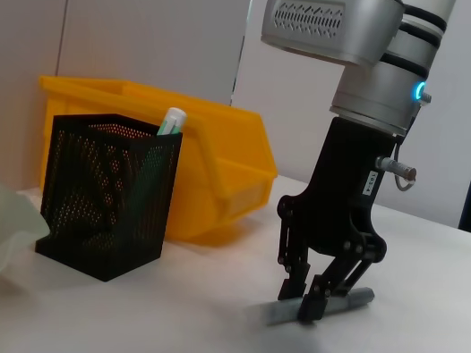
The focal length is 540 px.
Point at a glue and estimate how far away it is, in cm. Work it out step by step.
Pixel: (173, 119)
Edges: (168, 134), (180, 109)
Span in the image = √((180 - 168)² + (134 - 109)²) = 28 px
Real span ≈ 2.2 cm
Depth = focal length × real span / span in the image = 540 × 2.2 / 28 = 42.4 cm
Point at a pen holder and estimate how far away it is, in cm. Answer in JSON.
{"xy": [107, 191], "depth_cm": 39.7}
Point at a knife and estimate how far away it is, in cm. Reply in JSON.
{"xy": [354, 299], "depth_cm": 44.3}
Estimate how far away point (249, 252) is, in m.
0.524
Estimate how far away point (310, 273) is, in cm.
50.4
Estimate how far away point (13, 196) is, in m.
0.388
